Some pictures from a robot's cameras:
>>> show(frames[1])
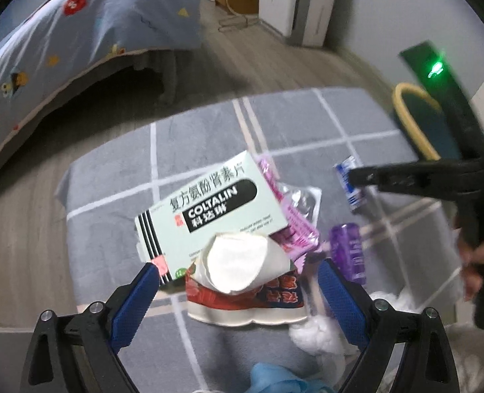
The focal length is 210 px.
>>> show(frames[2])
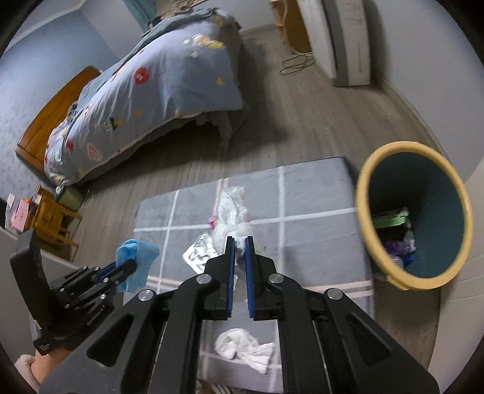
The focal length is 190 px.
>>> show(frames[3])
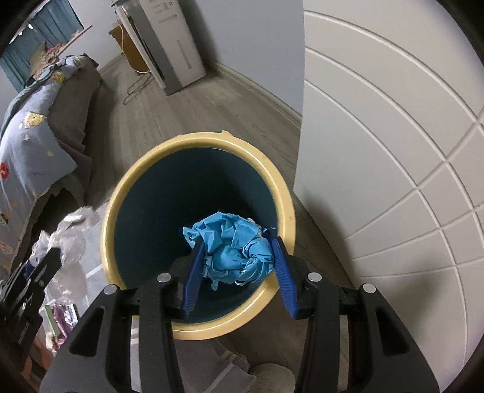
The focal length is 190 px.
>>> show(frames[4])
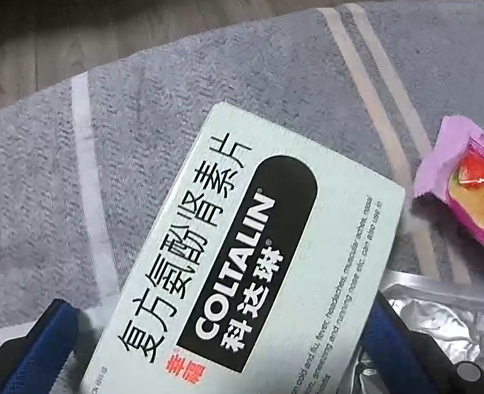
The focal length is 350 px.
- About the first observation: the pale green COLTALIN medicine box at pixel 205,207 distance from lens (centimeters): 16
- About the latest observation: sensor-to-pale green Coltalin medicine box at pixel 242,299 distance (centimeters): 10
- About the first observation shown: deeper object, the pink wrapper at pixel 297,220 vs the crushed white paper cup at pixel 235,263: pink wrapper
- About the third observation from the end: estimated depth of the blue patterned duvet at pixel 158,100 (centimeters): 62
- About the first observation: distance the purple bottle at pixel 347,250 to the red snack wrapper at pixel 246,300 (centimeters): 10
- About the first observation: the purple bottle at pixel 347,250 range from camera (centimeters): 16
